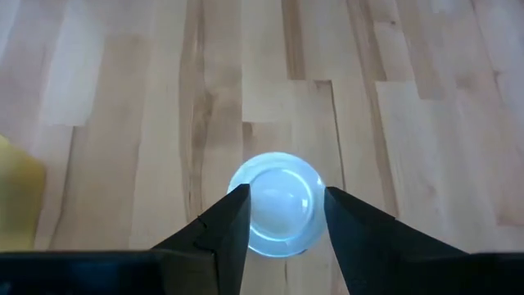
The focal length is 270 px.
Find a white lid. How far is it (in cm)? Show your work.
Position in the image: (278, 208)
Edge pixels: (262, 154), (301, 253)
Span in the image = sqrt((301 - 262)^2 + (253 - 154)^2) = 106 px
True span ≈ 4.7 cm
Depth = focal length * true span / span in the image = 270 * 4.7 / 106 = 12.0 cm
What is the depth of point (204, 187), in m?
0.219
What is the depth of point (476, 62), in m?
0.280
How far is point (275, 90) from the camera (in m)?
0.252
